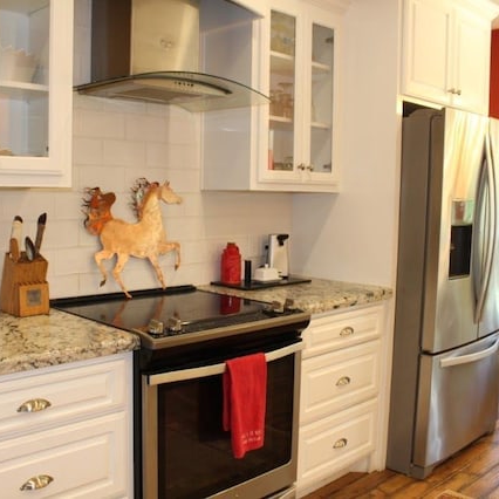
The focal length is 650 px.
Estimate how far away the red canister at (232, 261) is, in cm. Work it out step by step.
Edges: (232, 242), (230, 285)
Real span ≈ 21.1 cm
Apparent span = √((232 − 230)² + (285 − 242)²) = 43 px
Depth = focal length × real span ÷ apparent span = 650 × 21.1 ÷ 43 = 319.0 cm
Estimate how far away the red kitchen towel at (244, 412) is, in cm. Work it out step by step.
Edges: (245, 355), (244, 457)
Real span ≈ 35.9 cm
Apparent span = √((245 − 244)² + (457 − 355)²) = 102 px
Depth = focal length × real span ÷ apparent span = 650 × 35.9 ÷ 102 = 228.8 cm
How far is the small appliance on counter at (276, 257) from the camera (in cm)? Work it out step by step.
Edges: (282, 233), (280, 276)
Real span ≈ 22.6 cm
Apparent span = √((282 − 280)² + (276 − 233)²) = 43 px
Depth = focal length × real span ÷ apparent span = 650 × 22.6 ÷ 43 = 341.6 cm
